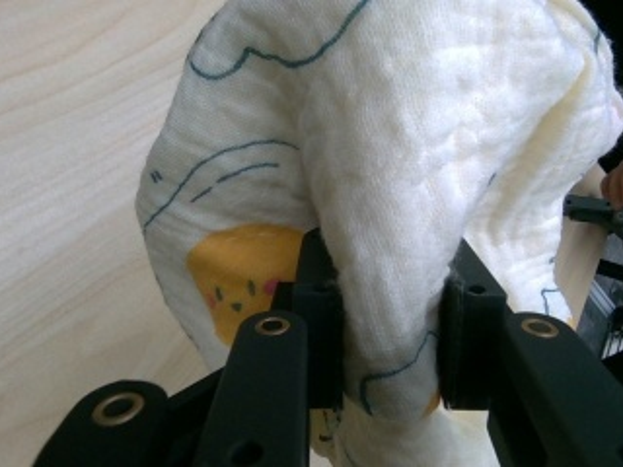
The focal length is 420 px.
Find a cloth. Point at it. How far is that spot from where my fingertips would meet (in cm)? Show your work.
Where the fingertips would meet: pixel (378, 261), depth ≈ 11.4 cm
Cloth: pixel (398, 121), depth ≈ 7.2 cm
Forward = object depth − fingertip depth = 7.2 − 11.4 = -4.2 cm
Right of the fingertips ≈ 0.0 cm
Down from the fingertips ≈ -2.7 cm
Distance = √(forward² + right² + down²) = √((-4.2)² + 0.0² + (-2.7)²) = 5.0 cm
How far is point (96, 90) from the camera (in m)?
0.218
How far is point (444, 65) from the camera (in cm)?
7.2
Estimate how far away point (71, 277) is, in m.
0.188
